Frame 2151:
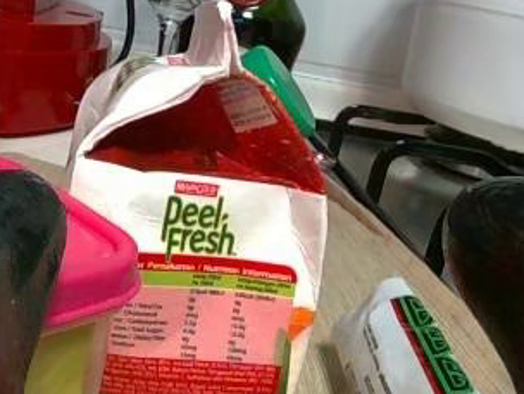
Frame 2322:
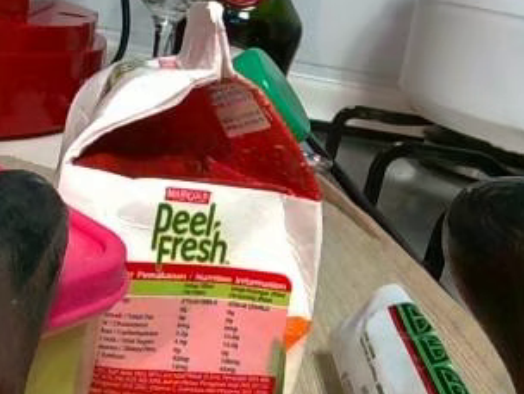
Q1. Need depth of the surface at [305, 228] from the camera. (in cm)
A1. 16.5

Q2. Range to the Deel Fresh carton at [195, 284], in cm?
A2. 16.2

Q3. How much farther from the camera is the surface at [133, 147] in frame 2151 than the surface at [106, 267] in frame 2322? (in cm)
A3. 4.3

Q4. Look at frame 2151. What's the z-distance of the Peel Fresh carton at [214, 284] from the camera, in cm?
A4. 16.7

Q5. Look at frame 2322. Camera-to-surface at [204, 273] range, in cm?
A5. 16.2

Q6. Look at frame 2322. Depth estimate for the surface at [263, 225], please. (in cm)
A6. 16.4

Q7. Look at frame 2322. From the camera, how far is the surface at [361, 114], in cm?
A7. 50.1

